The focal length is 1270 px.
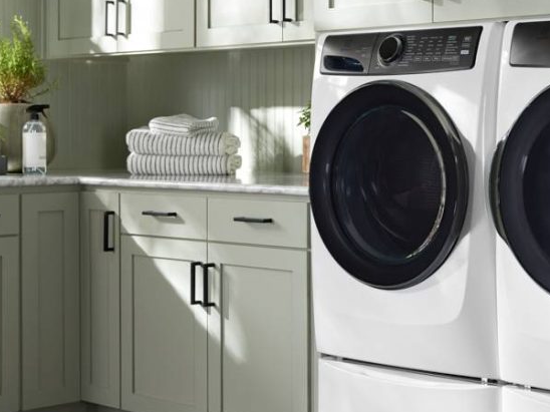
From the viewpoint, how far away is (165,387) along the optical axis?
165 inches

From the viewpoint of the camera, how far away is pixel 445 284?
322cm

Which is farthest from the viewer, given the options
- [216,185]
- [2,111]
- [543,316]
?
[2,111]

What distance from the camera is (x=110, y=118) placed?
17.5 ft

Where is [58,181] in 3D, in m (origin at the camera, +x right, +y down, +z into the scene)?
(-0.74, -0.08, 4.47)

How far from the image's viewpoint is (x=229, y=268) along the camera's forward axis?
3.95 m

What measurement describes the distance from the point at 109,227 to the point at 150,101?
1033 mm

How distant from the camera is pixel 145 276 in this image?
428cm

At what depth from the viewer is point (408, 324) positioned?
3.32 m

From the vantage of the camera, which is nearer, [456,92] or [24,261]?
[456,92]

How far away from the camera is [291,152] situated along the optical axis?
4.64 metres

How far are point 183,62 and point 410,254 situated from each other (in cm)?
210

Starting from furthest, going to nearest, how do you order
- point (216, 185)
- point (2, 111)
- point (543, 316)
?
point (2, 111), point (216, 185), point (543, 316)

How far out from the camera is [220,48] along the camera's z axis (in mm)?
4341

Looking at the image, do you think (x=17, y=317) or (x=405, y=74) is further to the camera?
(x=17, y=317)

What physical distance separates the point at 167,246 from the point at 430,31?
1291mm

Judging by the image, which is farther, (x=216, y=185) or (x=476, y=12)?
(x=216, y=185)

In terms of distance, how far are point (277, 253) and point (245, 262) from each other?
0.15 m

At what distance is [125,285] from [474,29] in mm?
1693

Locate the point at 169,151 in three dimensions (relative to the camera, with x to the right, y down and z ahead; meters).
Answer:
(-0.37, -0.19, 4.55)

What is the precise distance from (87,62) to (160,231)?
128cm

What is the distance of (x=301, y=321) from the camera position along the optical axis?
3735 millimetres

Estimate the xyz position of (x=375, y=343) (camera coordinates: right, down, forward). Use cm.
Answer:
(27, 37, 342)
